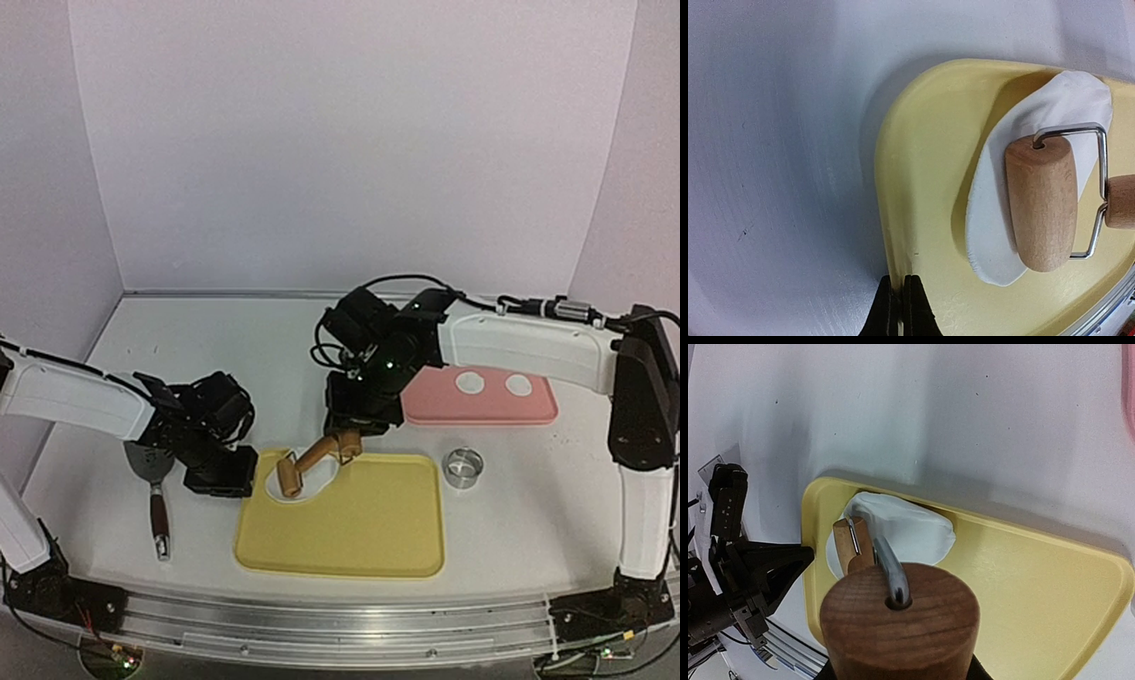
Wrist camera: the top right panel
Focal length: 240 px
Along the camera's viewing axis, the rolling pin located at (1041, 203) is 8.4 centimetres out.
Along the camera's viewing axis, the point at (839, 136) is 7.8 centimetres out.
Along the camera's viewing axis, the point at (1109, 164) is 13.1 centimetres out.
